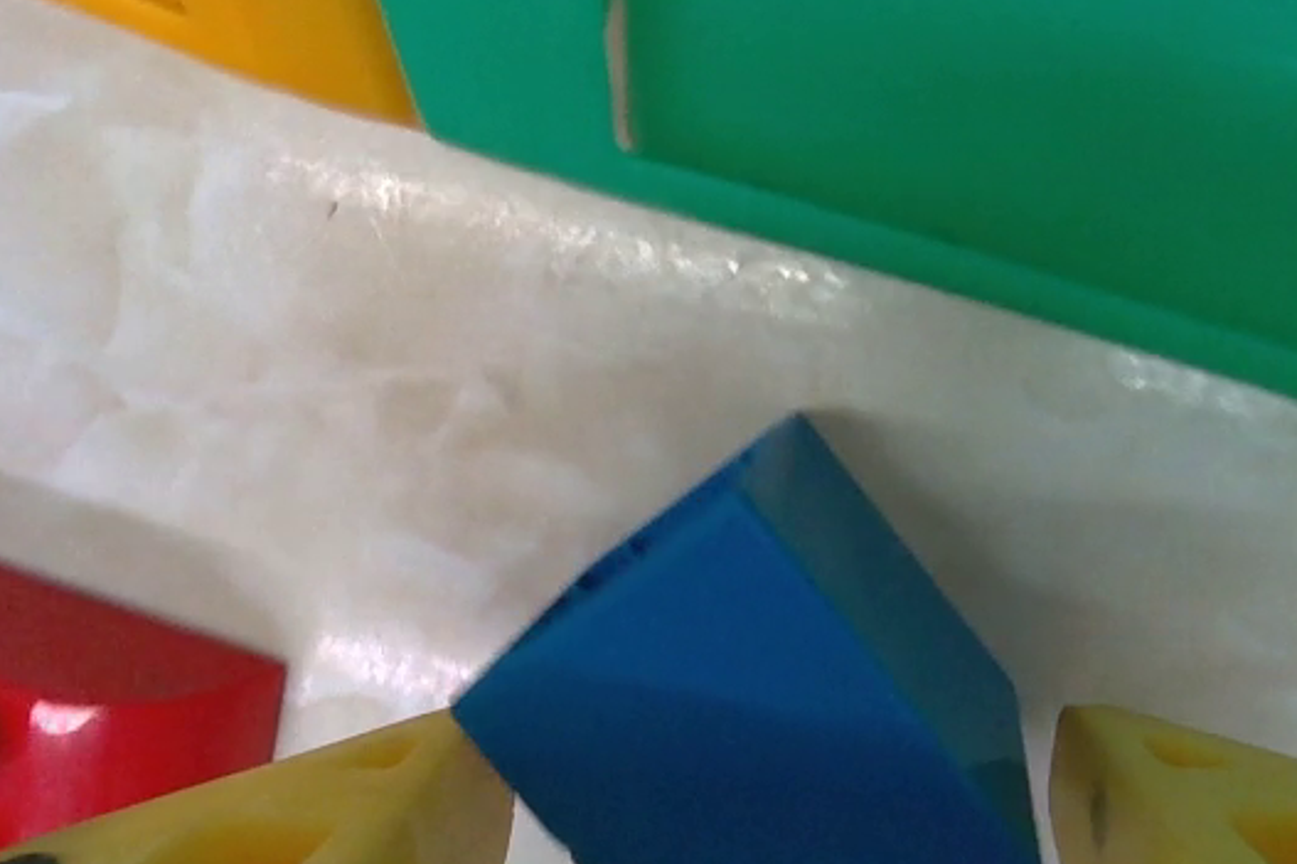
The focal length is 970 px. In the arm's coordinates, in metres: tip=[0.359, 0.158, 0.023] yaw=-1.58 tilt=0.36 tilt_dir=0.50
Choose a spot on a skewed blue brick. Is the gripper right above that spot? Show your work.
Skewed blue brick: pixel (724, 712)
Where the gripper would land: (782, 755)
Error right in the image: about -0.002 m
Error up in the image: about 0.013 m
Image right, in the arm's axes = (cos(yaw), sin(yaw)) = (cos(-1.58), sin(-1.58)) = (-0.009, -1.000)
Image up, in the arm's axes = (-sin(yaw), cos(yaw)) = (1.000, -0.009)
Move = error right * image right + error up * image up = -0.002 * (-0.009, -1.000) + 0.013 * (1.000, -0.009) = (0.013, 0.002) m
Goal = tip + move = (0.359, 0.158) + (0.013, 0.002) = (0.372, 0.160) m
Length of the move = sqrt(0.013^2 + 0.002^2) = 0.013 m
Lined up (within 0.02 m)? 0.013 < 0.02, so yes
